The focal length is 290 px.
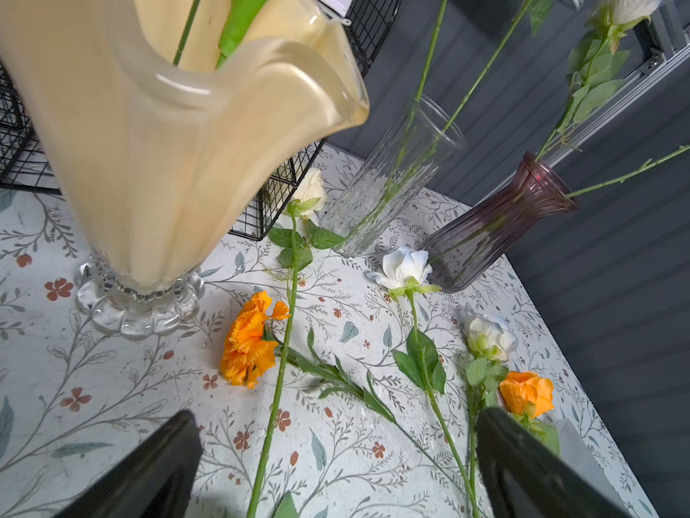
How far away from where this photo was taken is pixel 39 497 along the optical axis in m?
0.155

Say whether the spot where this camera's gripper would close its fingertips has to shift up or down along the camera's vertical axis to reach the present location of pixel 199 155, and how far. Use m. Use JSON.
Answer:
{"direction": "up", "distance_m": 0.086}

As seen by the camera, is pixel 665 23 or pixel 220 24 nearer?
pixel 220 24

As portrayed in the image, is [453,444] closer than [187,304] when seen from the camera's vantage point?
No

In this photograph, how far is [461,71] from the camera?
54.1 centimetres

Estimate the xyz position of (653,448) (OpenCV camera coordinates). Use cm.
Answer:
(54.6, 31.4, 53.2)

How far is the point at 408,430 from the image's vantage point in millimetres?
314

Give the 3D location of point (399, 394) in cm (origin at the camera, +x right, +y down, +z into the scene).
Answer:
(6.2, 14.5, 33.4)

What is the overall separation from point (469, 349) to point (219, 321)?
0.369 meters

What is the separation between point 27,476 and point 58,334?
79 mm

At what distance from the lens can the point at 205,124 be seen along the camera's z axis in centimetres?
9.0

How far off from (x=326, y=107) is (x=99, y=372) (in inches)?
8.93

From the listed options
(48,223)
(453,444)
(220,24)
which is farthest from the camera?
(453,444)

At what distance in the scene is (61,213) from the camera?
23.6 cm

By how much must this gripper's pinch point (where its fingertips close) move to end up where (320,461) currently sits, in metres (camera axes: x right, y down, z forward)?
(-0.018, 0.112, 0.153)

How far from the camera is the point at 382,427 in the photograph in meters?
0.298

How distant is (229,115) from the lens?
94mm

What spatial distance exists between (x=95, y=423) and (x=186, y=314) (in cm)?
8.8

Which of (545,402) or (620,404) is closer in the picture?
(545,402)

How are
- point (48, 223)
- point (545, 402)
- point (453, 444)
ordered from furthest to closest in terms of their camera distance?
point (545, 402), point (453, 444), point (48, 223)

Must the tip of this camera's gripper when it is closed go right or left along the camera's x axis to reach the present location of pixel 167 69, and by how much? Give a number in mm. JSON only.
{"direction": "left", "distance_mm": 38}

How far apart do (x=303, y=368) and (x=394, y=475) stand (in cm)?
12.9

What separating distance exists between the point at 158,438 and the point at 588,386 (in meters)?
0.795

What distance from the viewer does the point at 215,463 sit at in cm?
20.7

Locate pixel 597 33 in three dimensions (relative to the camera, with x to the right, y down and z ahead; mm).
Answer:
(312, -261, 370)

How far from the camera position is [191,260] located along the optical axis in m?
0.181

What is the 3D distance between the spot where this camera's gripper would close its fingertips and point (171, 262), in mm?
136
